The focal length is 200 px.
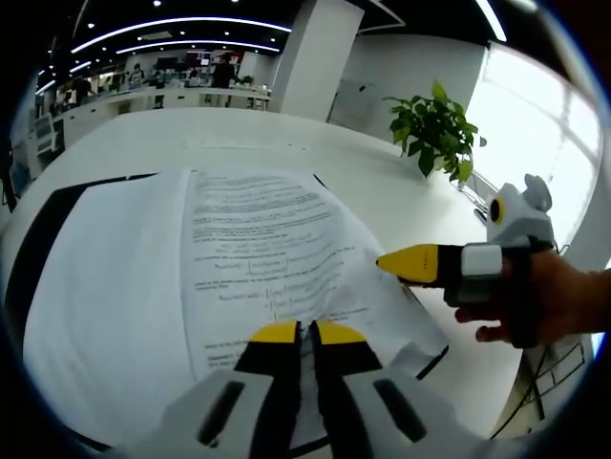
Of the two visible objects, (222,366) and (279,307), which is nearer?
(222,366)

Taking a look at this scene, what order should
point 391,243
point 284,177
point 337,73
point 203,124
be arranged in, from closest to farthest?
point 391,243
point 284,177
point 203,124
point 337,73

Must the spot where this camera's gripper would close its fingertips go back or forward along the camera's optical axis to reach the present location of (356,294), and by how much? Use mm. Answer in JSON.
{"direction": "forward", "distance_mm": 34}

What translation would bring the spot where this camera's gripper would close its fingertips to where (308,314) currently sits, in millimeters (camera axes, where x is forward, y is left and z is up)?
(11, 3, 2)

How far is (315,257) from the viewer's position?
0.559 ft

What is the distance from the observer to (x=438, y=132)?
0.490 metres

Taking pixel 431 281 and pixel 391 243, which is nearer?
pixel 431 281

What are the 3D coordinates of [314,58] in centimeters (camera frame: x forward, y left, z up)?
(190.7, -9.0, 220.9)

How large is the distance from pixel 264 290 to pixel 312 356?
0.055 meters

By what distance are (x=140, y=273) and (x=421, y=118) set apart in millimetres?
772

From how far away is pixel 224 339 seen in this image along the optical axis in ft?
0.317

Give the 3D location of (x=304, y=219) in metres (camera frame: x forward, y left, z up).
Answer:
(0.210, 0.004, 0.011)

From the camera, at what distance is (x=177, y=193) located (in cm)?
18.5

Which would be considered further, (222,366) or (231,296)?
(231,296)

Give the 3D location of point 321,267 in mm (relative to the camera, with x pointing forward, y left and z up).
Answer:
(164, -11, -31)

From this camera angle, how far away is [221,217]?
0.577 ft

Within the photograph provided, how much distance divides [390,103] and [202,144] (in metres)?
2.833

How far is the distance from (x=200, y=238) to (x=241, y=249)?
0.036 m

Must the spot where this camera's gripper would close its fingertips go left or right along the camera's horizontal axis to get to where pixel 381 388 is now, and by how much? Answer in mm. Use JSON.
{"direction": "right", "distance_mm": 21}

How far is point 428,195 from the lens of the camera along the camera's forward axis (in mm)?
486

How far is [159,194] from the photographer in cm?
17.8

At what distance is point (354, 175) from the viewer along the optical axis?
395mm

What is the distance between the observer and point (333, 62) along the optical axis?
6.631ft

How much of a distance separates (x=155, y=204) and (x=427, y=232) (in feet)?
1.269

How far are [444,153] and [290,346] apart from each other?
2.214 ft

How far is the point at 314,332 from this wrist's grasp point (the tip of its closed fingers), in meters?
0.013

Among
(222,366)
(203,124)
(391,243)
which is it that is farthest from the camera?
(203,124)
